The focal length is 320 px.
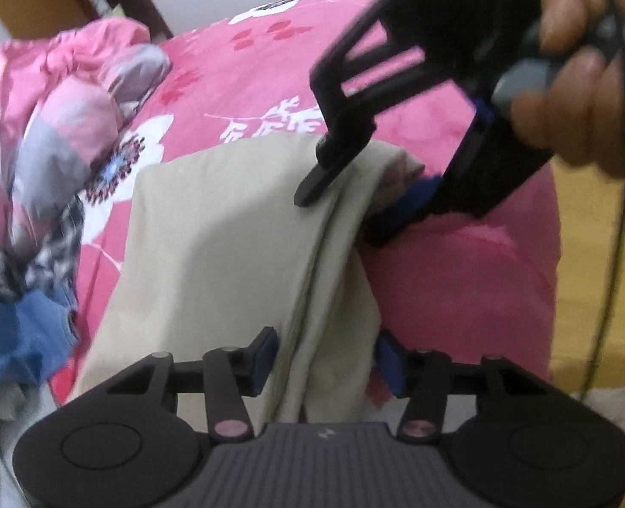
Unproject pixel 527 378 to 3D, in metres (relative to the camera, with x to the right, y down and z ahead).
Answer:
(0.061, 0.035, 0.070)

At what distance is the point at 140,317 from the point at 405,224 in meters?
0.199

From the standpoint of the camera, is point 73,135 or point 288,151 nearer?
point 288,151

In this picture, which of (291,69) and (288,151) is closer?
(288,151)

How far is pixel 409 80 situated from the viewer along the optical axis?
0.117 m

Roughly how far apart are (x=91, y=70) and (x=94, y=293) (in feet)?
2.336

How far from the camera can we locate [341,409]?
14.0 cm

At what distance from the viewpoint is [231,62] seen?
1.456ft

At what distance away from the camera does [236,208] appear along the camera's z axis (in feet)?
0.678

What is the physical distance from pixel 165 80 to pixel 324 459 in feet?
2.230

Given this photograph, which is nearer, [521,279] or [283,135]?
[521,279]

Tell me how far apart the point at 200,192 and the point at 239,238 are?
0.214 feet

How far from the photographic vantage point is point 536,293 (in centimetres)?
14.9

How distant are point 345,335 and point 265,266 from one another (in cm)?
5.7

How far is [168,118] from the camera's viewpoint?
40.9 cm

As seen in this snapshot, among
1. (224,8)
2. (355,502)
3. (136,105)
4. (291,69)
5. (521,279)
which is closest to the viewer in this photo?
(355,502)

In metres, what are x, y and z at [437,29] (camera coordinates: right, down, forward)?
(0.049, -0.092, 0.098)

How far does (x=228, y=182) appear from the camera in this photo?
223 millimetres

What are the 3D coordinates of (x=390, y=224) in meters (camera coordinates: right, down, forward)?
(0.045, -0.017, 0.179)

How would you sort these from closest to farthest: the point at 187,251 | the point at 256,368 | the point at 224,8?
the point at 256,368 → the point at 187,251 → the point at 224,8

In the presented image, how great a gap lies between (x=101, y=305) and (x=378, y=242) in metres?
0.273

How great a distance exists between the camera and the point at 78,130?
36.3 centimetres

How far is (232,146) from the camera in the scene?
0.247 m
